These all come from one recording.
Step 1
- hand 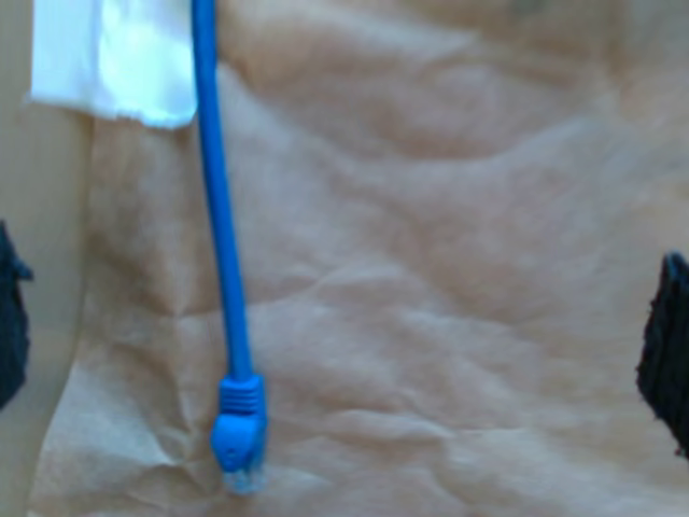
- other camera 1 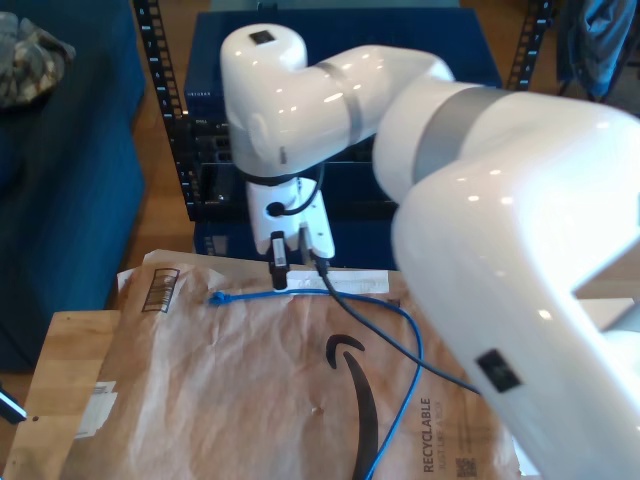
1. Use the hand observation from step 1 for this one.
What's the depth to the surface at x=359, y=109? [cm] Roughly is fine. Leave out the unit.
23
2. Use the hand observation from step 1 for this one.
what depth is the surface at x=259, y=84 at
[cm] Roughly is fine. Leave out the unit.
23
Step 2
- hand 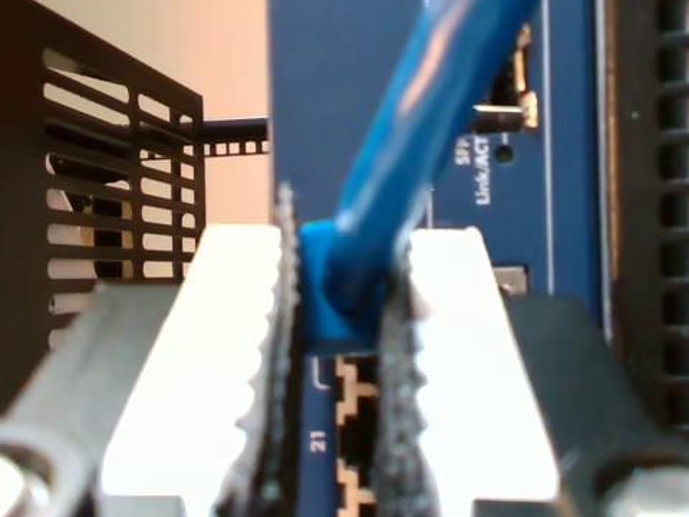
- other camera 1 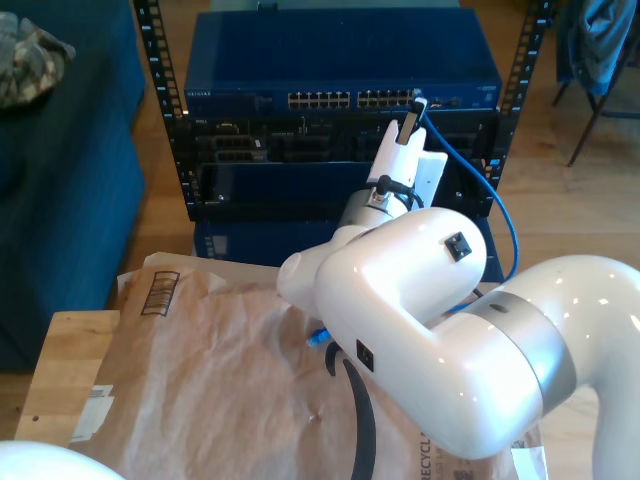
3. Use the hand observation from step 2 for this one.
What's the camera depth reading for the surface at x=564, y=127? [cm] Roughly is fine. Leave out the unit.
12
